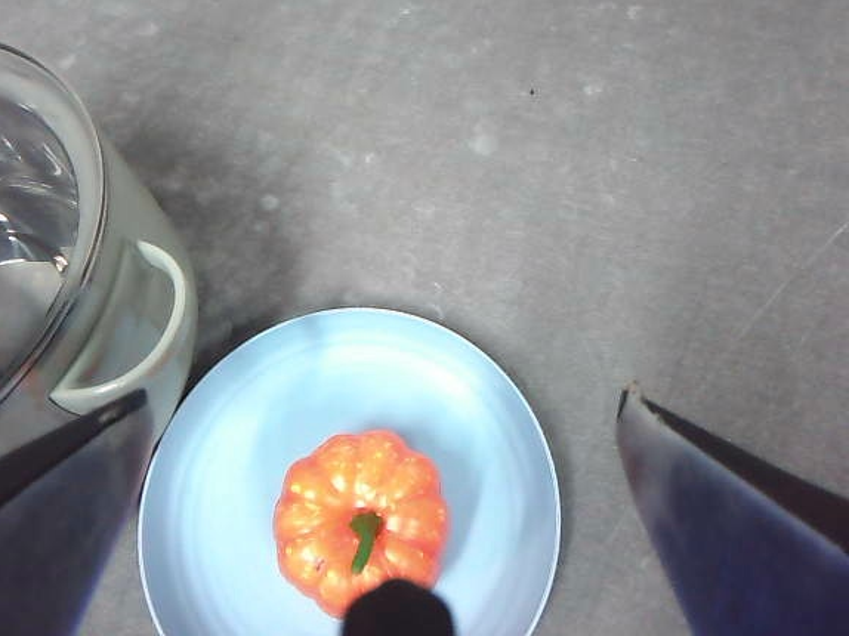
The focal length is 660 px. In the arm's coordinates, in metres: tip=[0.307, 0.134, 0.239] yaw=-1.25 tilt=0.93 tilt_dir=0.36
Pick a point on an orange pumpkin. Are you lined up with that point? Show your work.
Orange pumpkin: pixel (361, 516)
Where the gripper would land if lowered straight down: (399, 556)
Error right in the image ≈ -0.016 m
Error up in the image ≈ 0.015 m
Image right, in the arm's axes = (cos(yaw), sin(yaw)) = (cos(-1.25), sin(-1.25)) = (0.315, -0.949)
Image up, in the arm's axes = (-sin(yaw), cos(yaw)) = (0.949, 0.315)
Move = error right * image right + error up * image up = -0.016 * (0.315, -0.949) + 0.015 * (0.949, 0.315) = (0.009, 0.020) m
Goal = tip + move = (0.307, 0.134) + (0.009, 0.020) = (0.316, 0.154) m
Length of the move = sqrt(0.009^2 + 0.020^2) = 0.022 m
Lined up (within 0.02 m)? 0.022 >= 0.02, so no
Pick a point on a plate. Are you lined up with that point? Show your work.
Plate: pixel (348, 370)
Where the gripper would land if lowered straight down: (399, 556)
Error right in the image ≈ -0.029 m
Error up in the image ≈ 0.102 m
Image right, in the arm's axes = (cos(yaw), sin(yaw)) = (cos(-1.25), sin(-1.25)) = (0.315, -0.949)
Image up, in the arm's axes = (-sin(yaw), cos(yaw)) = (0.949, 0.315)
Move = error right * image right + error up * image up = -0.029 * (0.315, -0.949) + 0.102 * (0.949, 0.315) = (0.088, 0.060) m
Goal = tip + move = (0.307, 0.134) + (0.088, 0.060) = (0.395, 0.194) m
Length of the move = sqrt(0.088^2 + 0.060^2) = 0.107 m
Lined up (within 0.02 m)? 0.107 >= 0.02, so no
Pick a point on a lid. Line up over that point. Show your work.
Lid: pixel (2, 163)
Where the gripper would land if lowered straight down: (399, 556)
Error right in the image ≈ -0.207 m
Error up in the image ≈ 0.186 m
Image right, in the arm's axes = (cos(yaw), sin(yaw)) = (cos(-1.25), sin(-1.25)) = (0.315, -0.949)
Image up, in the arm's axes = (-sin(yaw), cos(yaw)) = (0.949, 0.315)
Move = error right * image right + error up * image up = -0.207 * (0.315, -0.949) + 0.186 * (0.949, 0.315) = (0.111, 0.255) m
Goal = tip + move = (0.307, 0.134) + (0.111, 0.255) = (0.418, 0.389) m
Length of the move = sqrt(0.111^2 + 0.255^2) = 0.278 m
Already lined up (within 0.02 m)? 0.278 >= 0.02, so no
